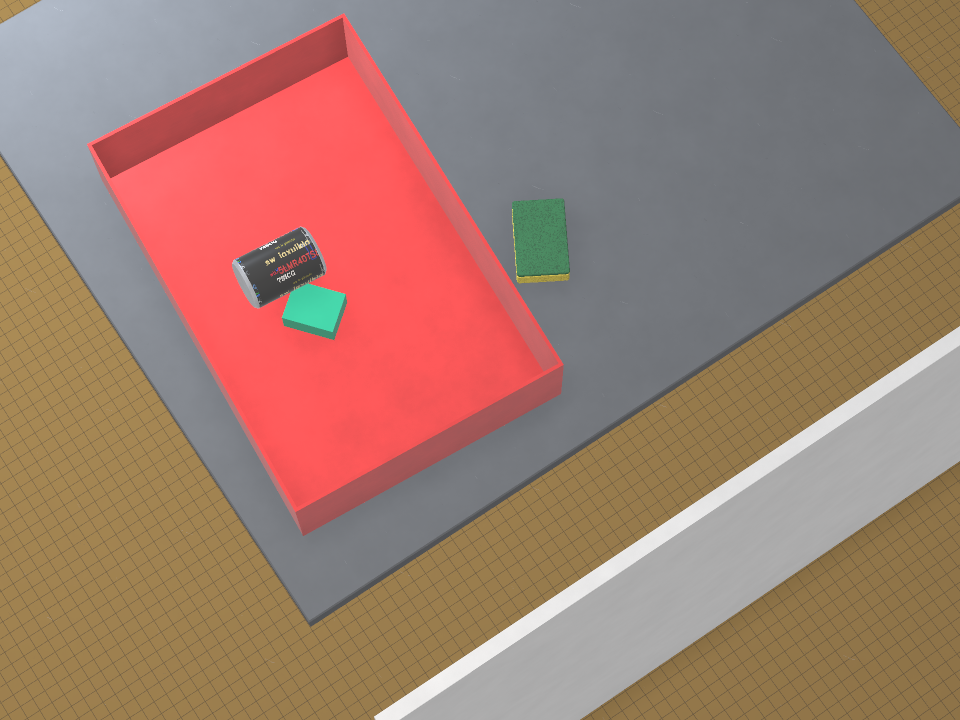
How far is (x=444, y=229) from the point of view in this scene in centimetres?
300.8

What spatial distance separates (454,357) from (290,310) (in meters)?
0.233

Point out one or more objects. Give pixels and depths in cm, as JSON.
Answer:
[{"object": "block", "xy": [315, 310], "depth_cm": 293.4}]

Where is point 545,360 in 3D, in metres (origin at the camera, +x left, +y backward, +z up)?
(-0.088, -2.887, -0.001)

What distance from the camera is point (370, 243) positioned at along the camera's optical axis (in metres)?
3.001

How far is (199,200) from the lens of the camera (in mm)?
3025

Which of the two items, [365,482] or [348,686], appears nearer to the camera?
[365,482]

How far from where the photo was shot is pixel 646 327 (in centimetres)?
296.0

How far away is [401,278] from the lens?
2.984 meters

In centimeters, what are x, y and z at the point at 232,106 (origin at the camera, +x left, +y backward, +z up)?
(35.1, -304.4, 36.0)

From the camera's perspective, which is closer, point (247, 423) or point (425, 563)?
point (247, 423)

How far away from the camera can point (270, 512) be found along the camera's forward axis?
2.875 meters

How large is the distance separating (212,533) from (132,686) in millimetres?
285

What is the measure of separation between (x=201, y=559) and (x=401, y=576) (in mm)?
336

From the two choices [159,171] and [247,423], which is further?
[159,171]

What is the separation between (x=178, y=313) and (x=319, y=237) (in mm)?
226

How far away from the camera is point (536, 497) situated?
11.882ft

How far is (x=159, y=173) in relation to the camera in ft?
9.971
